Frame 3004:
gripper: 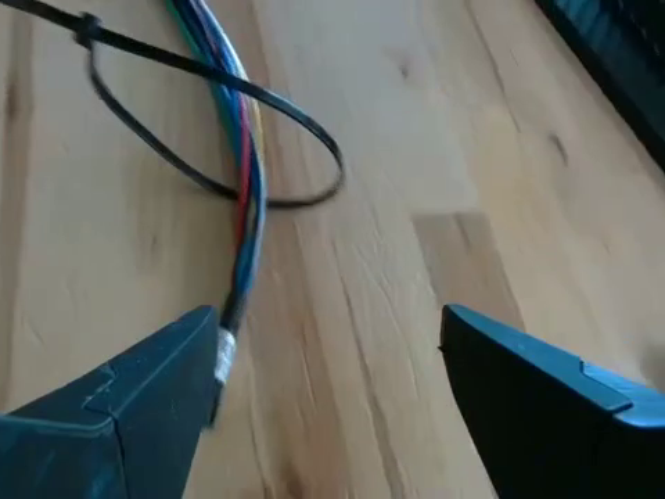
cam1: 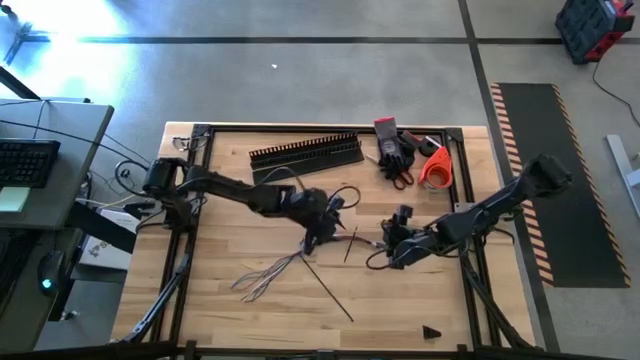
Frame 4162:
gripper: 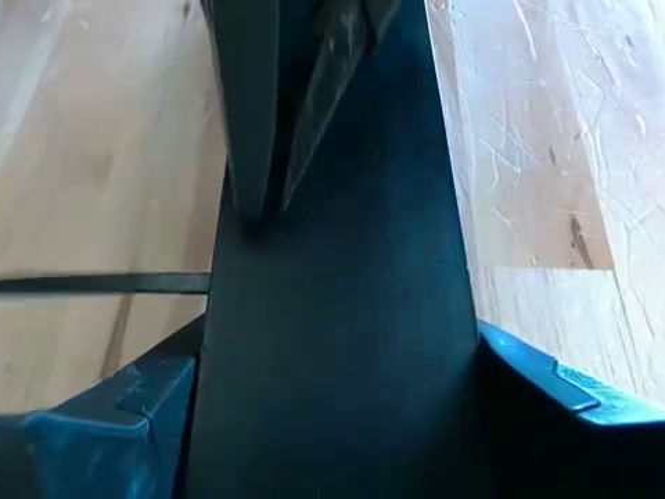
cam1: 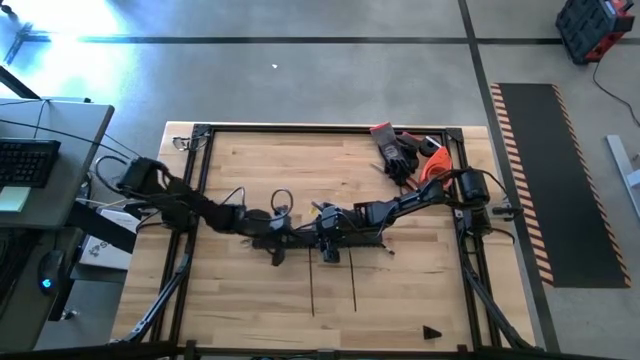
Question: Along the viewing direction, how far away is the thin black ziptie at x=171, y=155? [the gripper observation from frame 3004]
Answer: Depth: 18.9cm.

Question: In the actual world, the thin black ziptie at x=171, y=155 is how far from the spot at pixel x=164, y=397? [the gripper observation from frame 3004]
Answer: Around 14.4cm.

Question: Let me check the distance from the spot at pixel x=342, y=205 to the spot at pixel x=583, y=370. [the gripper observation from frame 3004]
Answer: About 14.4cm apart.

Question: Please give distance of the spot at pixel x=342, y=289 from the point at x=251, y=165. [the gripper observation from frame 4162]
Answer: 3.0cm or so.

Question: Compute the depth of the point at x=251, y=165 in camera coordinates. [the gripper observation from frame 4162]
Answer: About 7.7cm from the camera.

